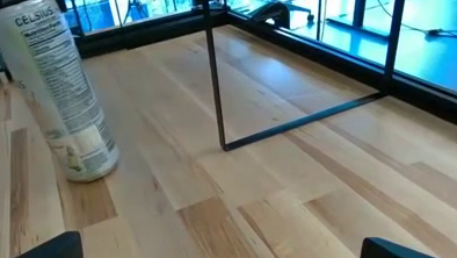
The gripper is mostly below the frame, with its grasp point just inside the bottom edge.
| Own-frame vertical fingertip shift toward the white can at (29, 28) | Up. |
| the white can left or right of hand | Left. |
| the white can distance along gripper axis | 0.21 m. |
